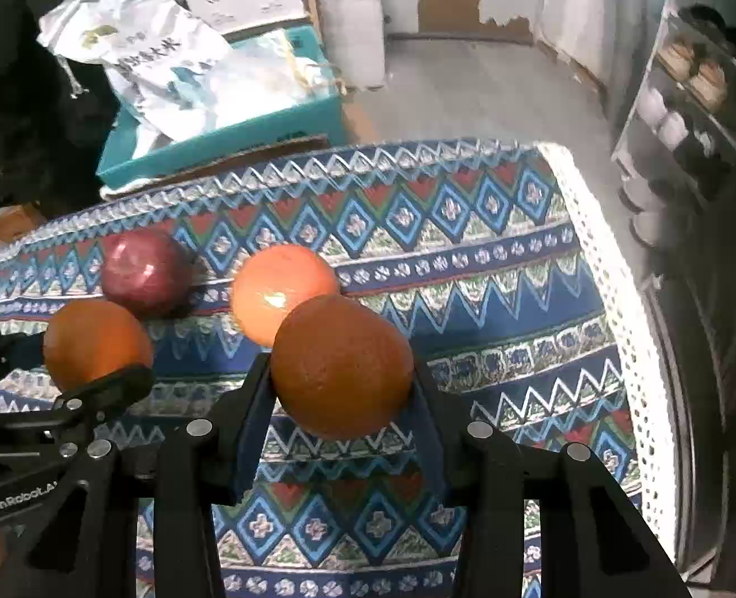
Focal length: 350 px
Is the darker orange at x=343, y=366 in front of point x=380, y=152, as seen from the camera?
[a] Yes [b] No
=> [a] Yes
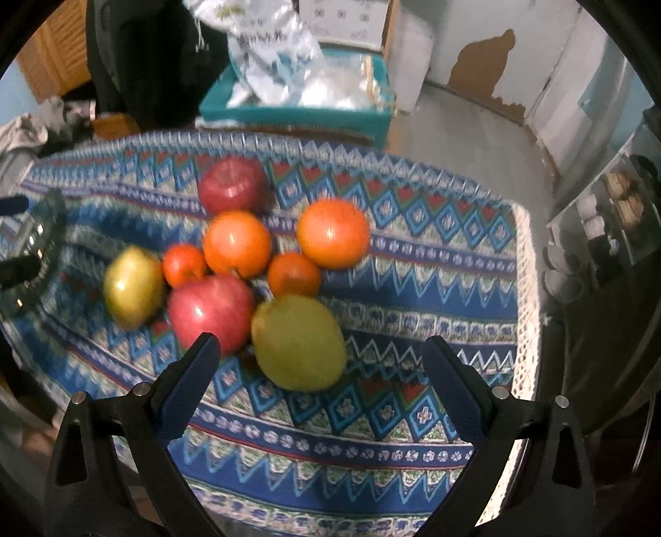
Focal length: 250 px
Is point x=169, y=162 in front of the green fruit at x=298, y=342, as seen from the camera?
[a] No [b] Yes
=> [a] No
